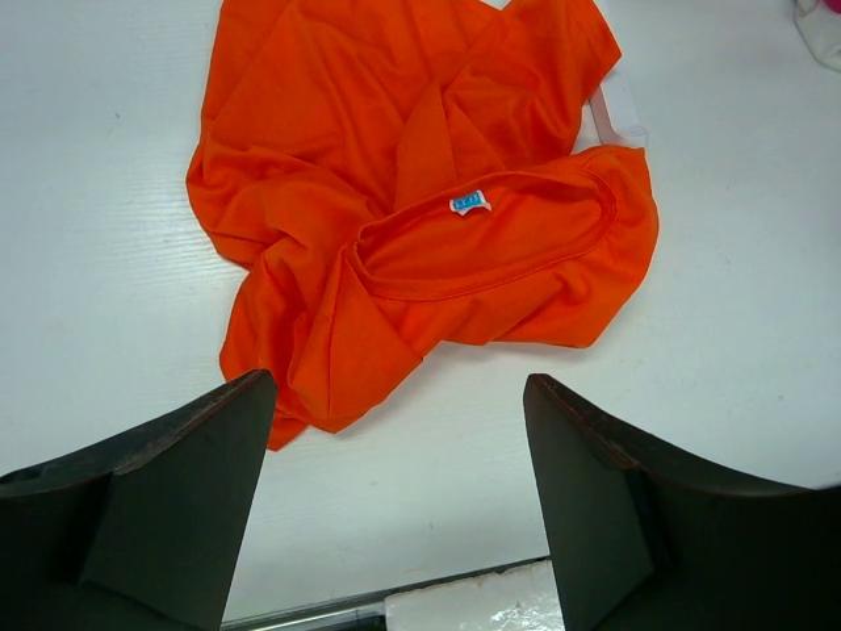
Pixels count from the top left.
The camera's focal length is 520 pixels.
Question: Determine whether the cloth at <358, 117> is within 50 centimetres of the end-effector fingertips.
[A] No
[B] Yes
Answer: B

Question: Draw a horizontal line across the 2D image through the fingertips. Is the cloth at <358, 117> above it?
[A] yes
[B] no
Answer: A

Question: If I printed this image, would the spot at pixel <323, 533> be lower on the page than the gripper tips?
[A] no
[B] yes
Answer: B

